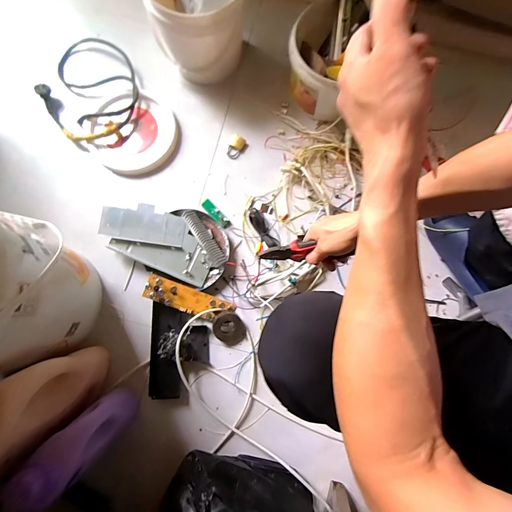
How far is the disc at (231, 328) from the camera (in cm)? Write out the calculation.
Endpoints: (228, 311), (228, 346)
True size ~ 8.1 cm
Size in pixels = 346 - 311 = 35 px
Focal length ~ 300 px
Depth = focal length * true size / size in pixels = 300 * 8.1 / 35 = 69.4 cm
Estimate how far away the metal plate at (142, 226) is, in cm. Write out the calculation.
Endpoints: (100, 217), (187, 230)
True size ~ 21.2 cm
Size in pixels = sqrt((187 - 100)**2 + (230 - 217)**2) = 88 px
Depth = focal length * true size / size in pixels = 300 * 21.2 / 88 = 72.3 cm
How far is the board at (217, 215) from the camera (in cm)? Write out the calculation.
Endpoints: (203, 201), (228, 226)
True size ~ 9.0 cm
Size in pixels = sqrt((228 - 203)**2 + (226 - 201)**2) = 35 px
Depth = focal length * true size / size in pixels = 300 * 9.0 / 35 = 77.1 cm
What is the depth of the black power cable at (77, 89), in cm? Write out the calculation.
Endpoints: (33, 88), (140, 89)
True size ~ 27.6 cm
Size in pixels = sqrt((140 - 33)**2 + (89 - 88)**2) = 107 px
Depth = focal length * true size / size in pixels = 300 * 27.6 / 107 = 77.4 cm
